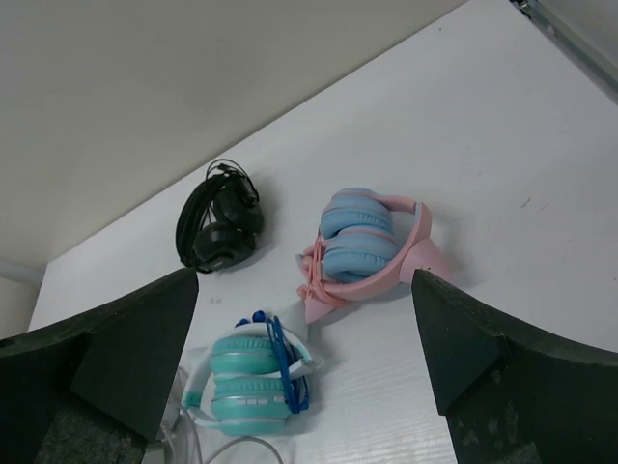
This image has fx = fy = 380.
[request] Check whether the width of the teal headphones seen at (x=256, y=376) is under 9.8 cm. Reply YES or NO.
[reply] NO
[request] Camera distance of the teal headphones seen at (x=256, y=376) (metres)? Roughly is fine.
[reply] Approximately 0.39 m.
